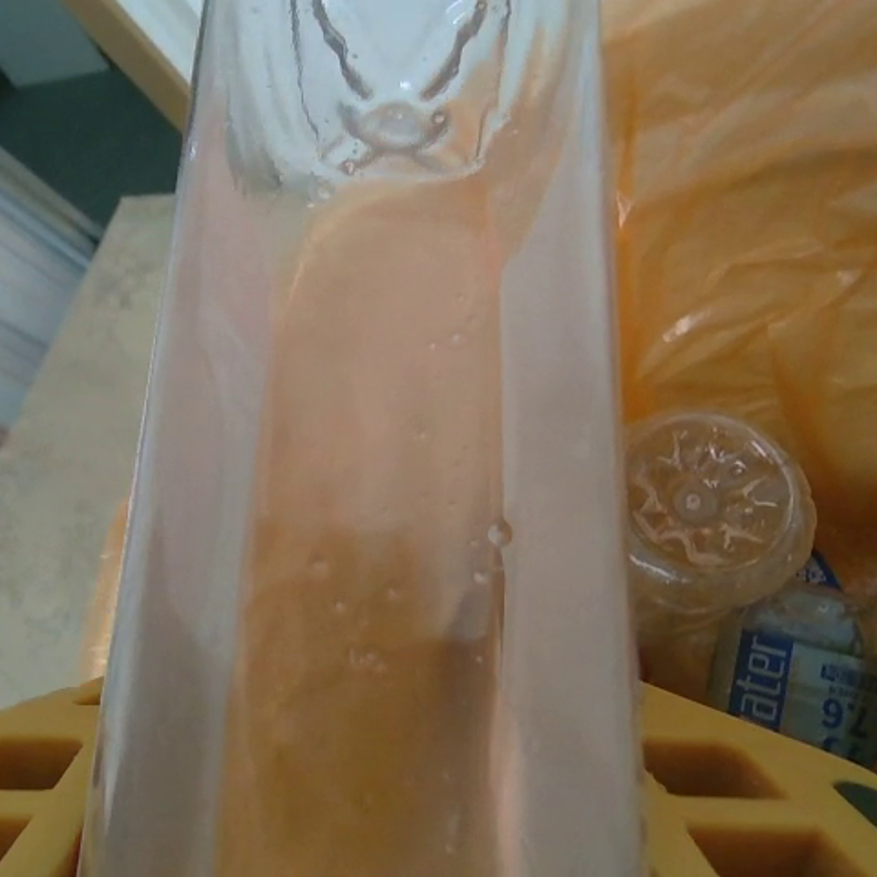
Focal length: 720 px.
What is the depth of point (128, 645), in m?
0.06
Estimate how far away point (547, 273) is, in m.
0.06
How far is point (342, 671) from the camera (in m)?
0.06
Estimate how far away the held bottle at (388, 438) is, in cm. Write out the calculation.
True span ≈ 3.9 cm
Endpoints: (141, 438), (616, 438)
Span in the image = 616 − 141 = 475 px
Distance from the camera = focal length × true span ÷ span in the image = 720 × 3.9 ÷ 475 = 5.9 cm
